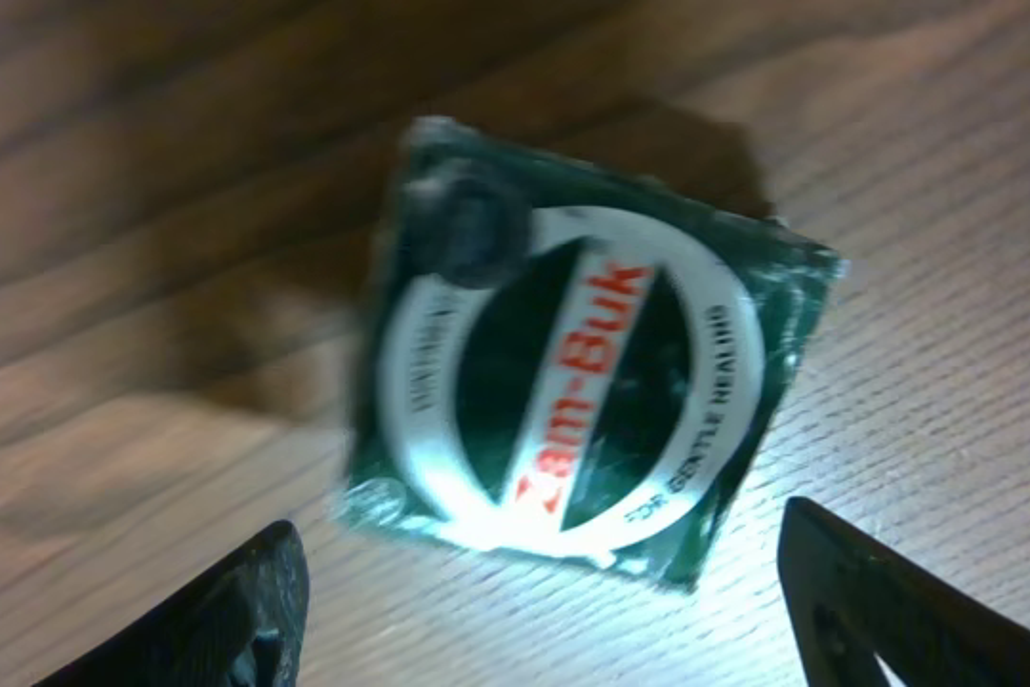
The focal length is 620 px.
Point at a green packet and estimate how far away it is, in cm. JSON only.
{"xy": [597, 308], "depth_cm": 8.5}
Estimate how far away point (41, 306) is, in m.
0.106
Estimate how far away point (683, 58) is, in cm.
9.9
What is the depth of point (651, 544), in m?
0.096
